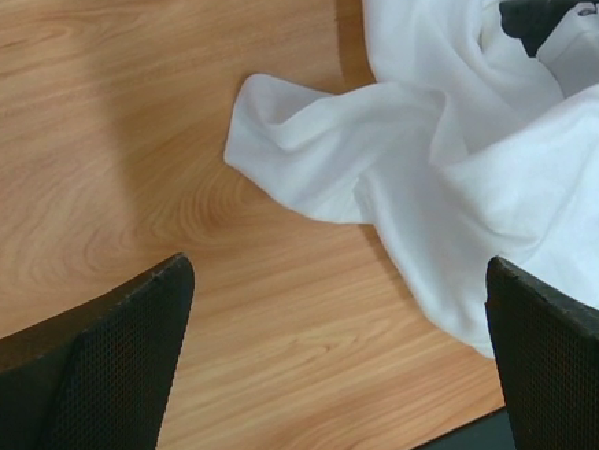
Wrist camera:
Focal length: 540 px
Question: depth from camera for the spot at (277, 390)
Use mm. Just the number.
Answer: 274

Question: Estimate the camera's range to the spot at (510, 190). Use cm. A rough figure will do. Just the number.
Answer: 18

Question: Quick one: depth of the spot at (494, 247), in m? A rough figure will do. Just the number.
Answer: 0.19

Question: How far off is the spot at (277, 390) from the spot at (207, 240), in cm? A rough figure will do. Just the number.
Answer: 9

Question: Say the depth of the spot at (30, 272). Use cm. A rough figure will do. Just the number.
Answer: 23

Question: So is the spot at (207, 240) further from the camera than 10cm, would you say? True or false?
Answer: true

